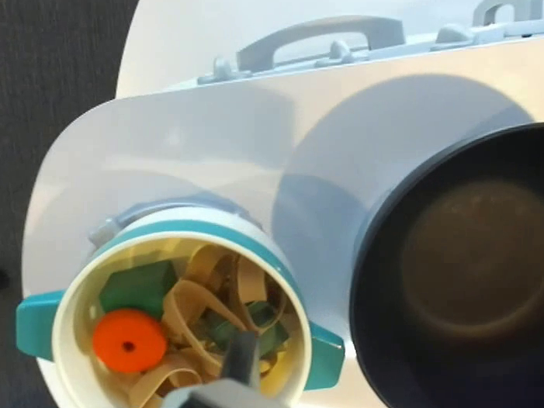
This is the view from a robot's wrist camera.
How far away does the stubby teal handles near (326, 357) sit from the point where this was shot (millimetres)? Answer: 287 millimetres or so.
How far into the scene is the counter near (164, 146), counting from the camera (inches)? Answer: It's about 12.6 inches away.
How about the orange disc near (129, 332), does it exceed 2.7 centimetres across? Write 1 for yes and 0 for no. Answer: 1
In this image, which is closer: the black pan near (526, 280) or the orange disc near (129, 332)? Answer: It looks like the orange disc is nearer.
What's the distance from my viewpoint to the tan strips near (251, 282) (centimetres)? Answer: It's 27.3 centimetres away.
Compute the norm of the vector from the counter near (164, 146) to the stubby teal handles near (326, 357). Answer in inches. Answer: approx 5.8 inches
